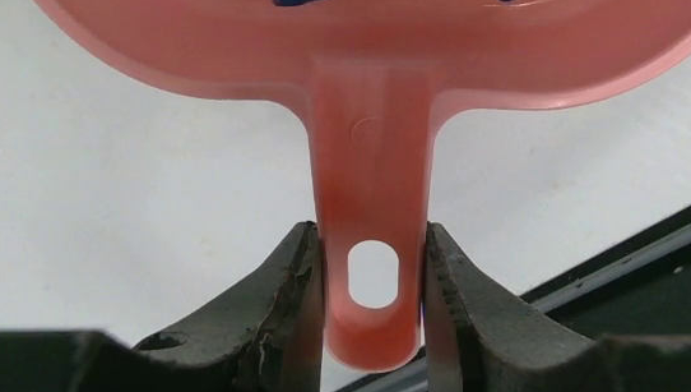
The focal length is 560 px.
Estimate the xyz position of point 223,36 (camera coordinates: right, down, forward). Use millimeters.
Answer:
(-25, -33, 116)

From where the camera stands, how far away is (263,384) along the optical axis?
0.06 meters

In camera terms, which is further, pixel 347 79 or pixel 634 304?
pixel 634 304

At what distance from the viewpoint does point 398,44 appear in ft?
0.36

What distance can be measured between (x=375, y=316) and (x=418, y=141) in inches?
2.04

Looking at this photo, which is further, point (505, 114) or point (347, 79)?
point (505, 114)

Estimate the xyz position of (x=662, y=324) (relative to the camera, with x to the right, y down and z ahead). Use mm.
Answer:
(156, 64, 265)

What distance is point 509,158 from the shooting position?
0.20 metres

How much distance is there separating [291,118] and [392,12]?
0.10 meters

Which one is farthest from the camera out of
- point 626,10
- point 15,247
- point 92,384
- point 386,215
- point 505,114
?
point 15,247

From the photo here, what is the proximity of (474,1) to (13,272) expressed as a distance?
1.239 feet

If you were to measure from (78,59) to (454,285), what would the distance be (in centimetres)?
17.7

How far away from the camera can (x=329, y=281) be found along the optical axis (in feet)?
0.45

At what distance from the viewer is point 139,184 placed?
0.27m

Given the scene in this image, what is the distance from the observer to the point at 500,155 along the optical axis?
7.84 inches

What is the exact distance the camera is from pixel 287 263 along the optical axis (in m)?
0.11

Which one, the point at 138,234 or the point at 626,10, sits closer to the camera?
the point at 626,10

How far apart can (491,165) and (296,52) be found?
4.49 inches

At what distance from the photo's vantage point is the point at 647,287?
24.6 cm

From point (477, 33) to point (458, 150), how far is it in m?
0.09

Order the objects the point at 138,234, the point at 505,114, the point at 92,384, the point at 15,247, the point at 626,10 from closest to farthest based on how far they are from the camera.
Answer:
the point at 92,384 < the point at 626,10 < the point at 505,114 < the point at 138,234 < the point at 15,247

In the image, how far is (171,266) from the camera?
0.33m

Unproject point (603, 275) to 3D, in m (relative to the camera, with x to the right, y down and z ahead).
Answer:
(0.118, 0.036, 0.247)
